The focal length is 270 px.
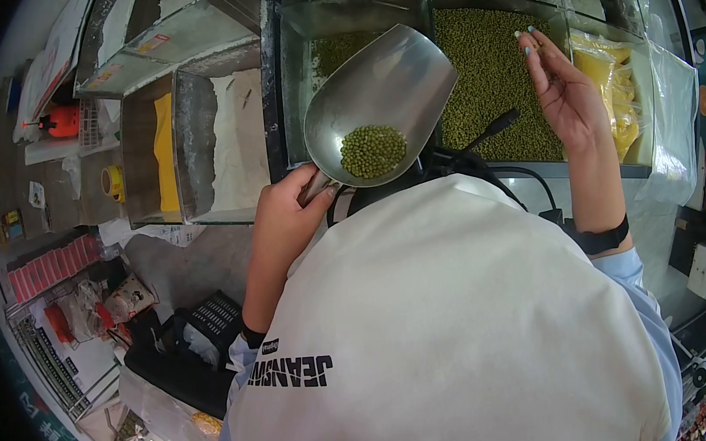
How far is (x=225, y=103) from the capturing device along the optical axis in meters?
0.70

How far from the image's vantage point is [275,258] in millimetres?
255

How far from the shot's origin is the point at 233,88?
0.69 metres

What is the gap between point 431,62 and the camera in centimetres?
23.0

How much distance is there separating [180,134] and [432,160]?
0.62 metres

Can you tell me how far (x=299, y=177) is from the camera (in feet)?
0.86

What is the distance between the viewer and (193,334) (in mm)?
1340

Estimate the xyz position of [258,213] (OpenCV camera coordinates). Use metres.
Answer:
(-0.098, -0.006, 0.270)

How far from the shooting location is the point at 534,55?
0.18 m

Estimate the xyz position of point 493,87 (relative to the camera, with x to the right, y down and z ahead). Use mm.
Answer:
(285, -273, 452)

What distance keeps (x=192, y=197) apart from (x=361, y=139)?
0.55m

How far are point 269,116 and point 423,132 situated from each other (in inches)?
12.55

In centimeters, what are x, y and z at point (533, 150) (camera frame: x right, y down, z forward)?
(35.7, -13.6, 43.9)

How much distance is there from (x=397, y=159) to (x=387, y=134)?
0.03m

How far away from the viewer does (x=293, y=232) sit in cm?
25.4

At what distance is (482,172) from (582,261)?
18.0cm

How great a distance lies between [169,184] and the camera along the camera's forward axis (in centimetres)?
78.7

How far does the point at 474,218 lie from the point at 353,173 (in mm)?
164
